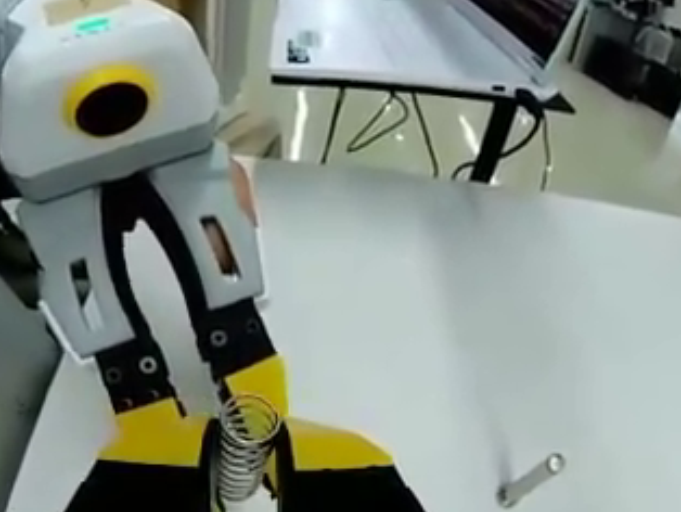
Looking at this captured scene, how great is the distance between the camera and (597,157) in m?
2.691

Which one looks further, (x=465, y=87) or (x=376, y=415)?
(x=465, y=87)

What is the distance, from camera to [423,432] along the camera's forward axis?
0.285m

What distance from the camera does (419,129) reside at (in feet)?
8.241

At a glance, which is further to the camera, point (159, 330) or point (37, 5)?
point (159, 330)

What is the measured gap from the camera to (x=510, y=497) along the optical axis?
0.816 ft

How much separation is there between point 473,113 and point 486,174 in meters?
2.377

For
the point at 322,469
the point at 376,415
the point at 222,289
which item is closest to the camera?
the point at 322,469

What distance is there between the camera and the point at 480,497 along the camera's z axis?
255 millimetres

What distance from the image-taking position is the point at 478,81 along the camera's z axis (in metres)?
0.365

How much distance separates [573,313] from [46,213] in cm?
41.8

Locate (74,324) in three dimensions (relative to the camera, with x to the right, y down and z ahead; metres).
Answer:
(-0.087, 0.024, 0.133)

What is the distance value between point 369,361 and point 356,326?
3.1 centimetres

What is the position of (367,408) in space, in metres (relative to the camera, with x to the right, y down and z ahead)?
(0.021, 0.100, 0.291)

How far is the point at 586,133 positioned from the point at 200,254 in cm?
351.1

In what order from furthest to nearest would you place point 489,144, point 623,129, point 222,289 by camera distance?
point 623,129, point 489,144, point 222,289

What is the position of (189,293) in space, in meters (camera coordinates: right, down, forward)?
(-0.054, 0.014, 0.161)

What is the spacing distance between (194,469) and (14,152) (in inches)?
4.18

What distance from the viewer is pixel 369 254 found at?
400 mm

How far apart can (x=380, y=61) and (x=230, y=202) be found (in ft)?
0.867

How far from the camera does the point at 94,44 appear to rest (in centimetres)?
9.8

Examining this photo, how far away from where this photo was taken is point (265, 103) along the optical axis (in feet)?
7.892

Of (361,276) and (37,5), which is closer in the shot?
(37,5)
